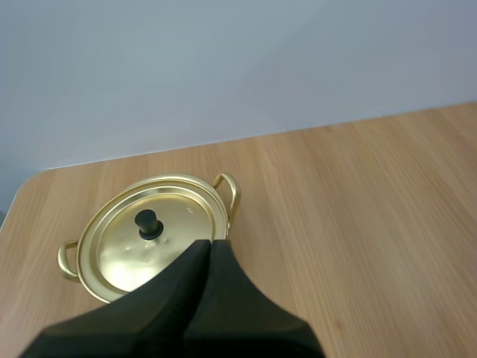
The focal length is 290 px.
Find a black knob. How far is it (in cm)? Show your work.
Position in the image: (151, 227)
Edge pixels: (139, 213), (156, 236)
Size in the image = √((156 − 139)² + (236 − 213)²) = 29 px
Physical size ≈ 3.3 cm
Depth = focal length × physical size ÷ size in the image = 290 × 3.3 ÷ 29 = 33.0 cm
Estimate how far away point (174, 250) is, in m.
0.32
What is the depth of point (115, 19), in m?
0.34
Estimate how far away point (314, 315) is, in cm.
33.2
